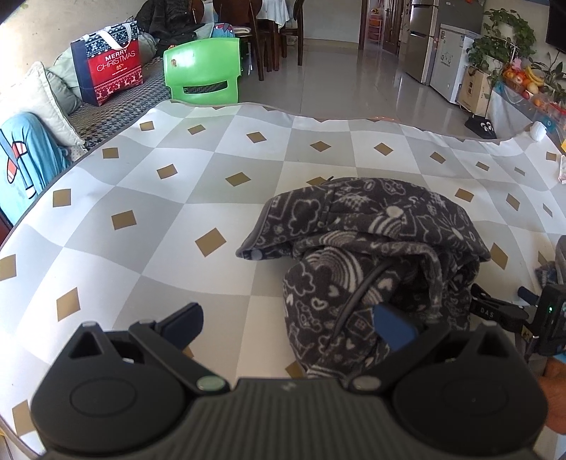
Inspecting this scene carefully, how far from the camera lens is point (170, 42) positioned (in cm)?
118.7

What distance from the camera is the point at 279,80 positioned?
1.895 m

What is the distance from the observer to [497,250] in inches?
15.07

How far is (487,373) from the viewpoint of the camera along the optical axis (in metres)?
0.052

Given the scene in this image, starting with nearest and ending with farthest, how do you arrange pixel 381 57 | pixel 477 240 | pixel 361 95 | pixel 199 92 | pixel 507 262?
pixel 477 240
pixel 507 262
pixel 199 92
pixel 361 95
pixel 381 57

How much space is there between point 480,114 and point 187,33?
2.201 metres

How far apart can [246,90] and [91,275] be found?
1.807m

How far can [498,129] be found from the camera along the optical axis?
1.325 m

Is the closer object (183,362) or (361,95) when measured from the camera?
(183,362)

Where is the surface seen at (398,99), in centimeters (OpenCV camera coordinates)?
(90.4, -119.1, 179.8)

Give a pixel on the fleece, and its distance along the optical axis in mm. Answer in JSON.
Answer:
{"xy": [368, 255], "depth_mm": 248}

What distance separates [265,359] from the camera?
0.292m

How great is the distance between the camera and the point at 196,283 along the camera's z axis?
36.6cm

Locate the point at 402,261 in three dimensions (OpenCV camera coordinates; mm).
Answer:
(116, 18, 250)

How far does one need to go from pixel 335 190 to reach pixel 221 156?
41.9 cm

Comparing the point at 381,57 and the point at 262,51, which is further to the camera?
the point at 381,57

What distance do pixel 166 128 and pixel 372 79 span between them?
7.383 ft

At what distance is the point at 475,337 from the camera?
72 mm
